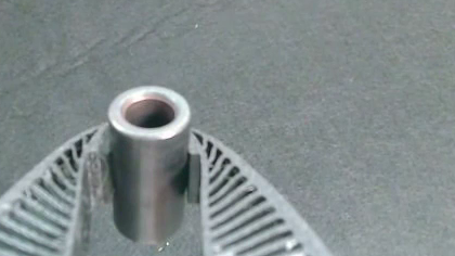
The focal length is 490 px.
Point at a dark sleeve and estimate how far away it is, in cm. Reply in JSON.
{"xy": [146, 184], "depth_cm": 11.6}
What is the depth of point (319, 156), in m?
0.263
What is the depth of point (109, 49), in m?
0.287
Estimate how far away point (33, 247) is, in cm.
8.7
